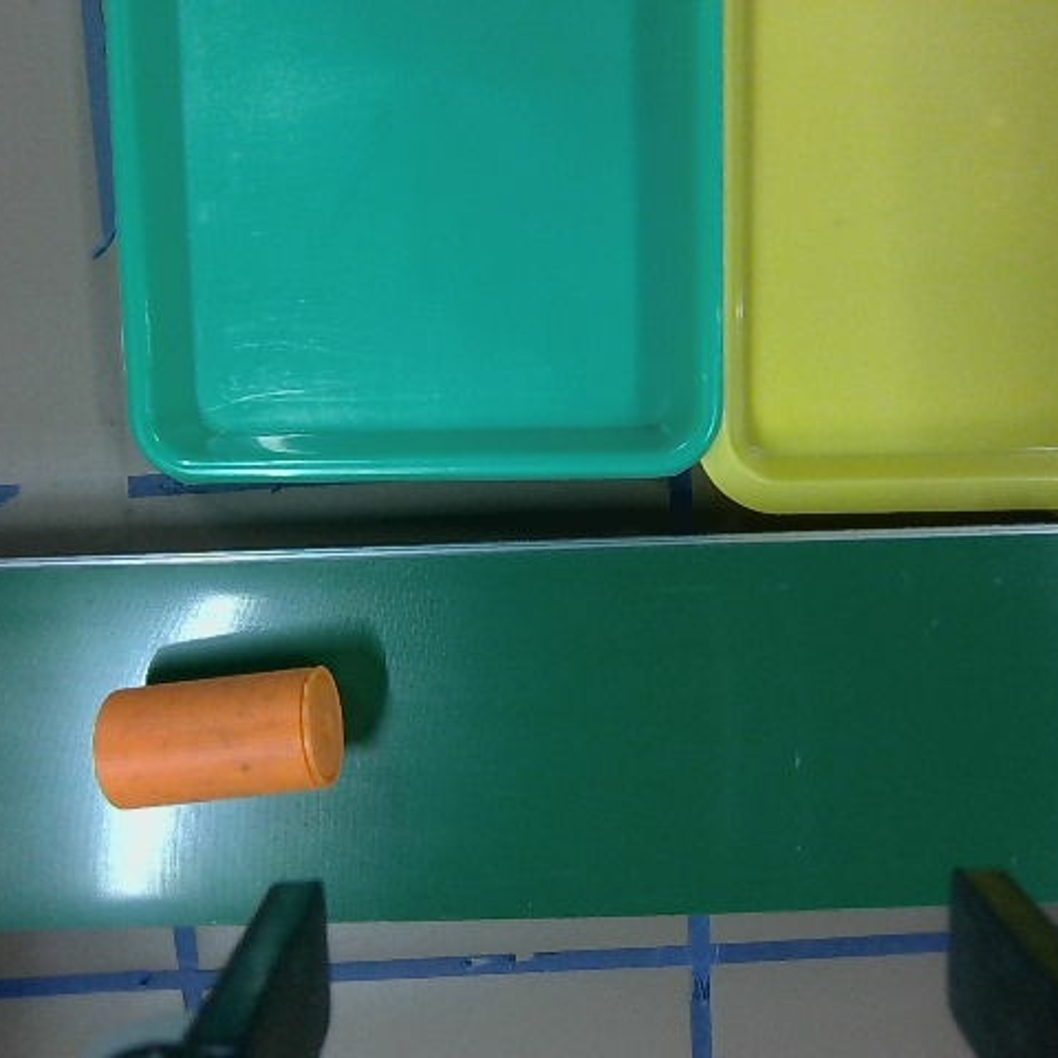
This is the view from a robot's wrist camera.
So how far away from us is the plain orange cylinder in this picture?
About 376 millimetres.
Do you know how wide the plain orange cylinder is?
About 43 millimetres.
How long is the plain orange cylinder physically?
About 91 millimetres.
